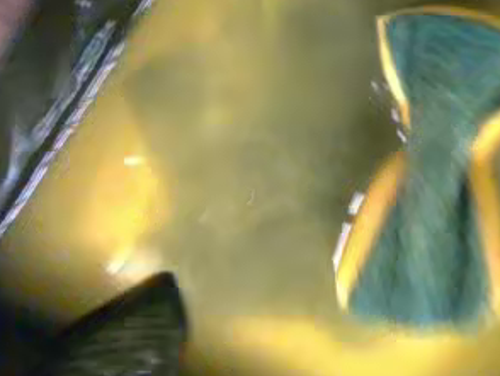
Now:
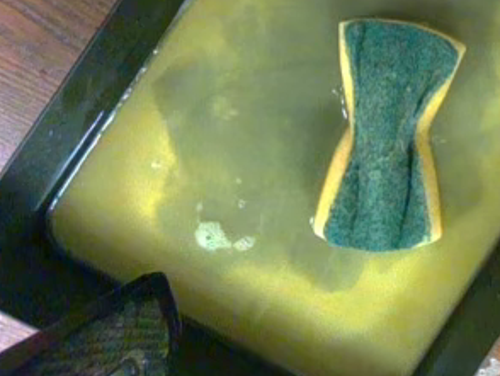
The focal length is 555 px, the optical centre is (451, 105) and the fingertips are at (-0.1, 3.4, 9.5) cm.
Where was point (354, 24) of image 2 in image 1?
[400, 20]
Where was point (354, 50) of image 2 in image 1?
[401, 59]
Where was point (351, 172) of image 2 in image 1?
[387, 229]
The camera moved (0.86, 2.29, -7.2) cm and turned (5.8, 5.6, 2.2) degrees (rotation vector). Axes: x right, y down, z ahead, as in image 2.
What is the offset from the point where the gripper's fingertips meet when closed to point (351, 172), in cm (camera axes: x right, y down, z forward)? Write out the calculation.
Same point in image 1: (387, 229)
Lens distortion: small
Without the rotation = (387, 229) rotated by (-5.8, -5.6, -2.2) degrees = (335, 296)
Disparity in y = 296 - 172 = 124 px
Pixels from centre = 296 - 105 = 191 px
Depth = (focal length × move down - pixels from centre × move ahead) / disparity = (555 × 2.29 - 191 × (-7.2)) / 124 = (1270.95 - (-1375.2)) / 124 = 2646.15 / 124 = 21.3 cm
Right of the camera = (x - centre x) × depth / focal length = (351 - 451) × 21.3 / 555 = -3.8 cm
Down from the camera = (y - centre y) × depth / focal length = (172 - 105) × 21.3 / 555 = 2.6 cm
Offset = (right, down, depth) - fingertips = (-3.8, 2.6, 21.3) - (-0.1, 3.4, 9.5) = (-3.7, -0.8, 11.8) cm
Between the fingers? no
